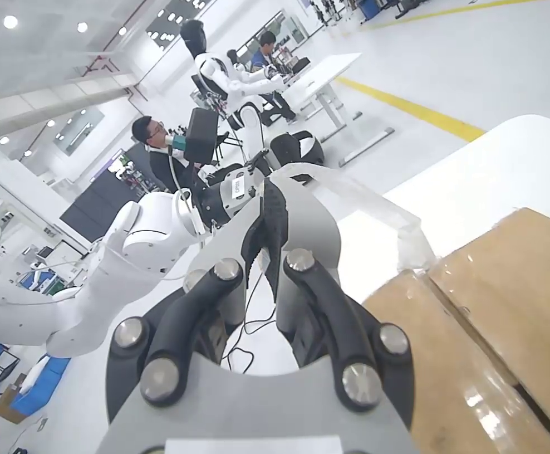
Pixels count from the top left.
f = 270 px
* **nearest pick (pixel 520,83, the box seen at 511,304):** The box seen at 511,304
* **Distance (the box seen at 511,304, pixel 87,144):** 7.359 m
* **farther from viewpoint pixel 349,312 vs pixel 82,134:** Pixel 82,134
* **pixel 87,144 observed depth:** 5.711 m
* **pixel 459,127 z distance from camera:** 1.506 m
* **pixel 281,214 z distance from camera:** 0.104 m
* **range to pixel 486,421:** 0.171 m
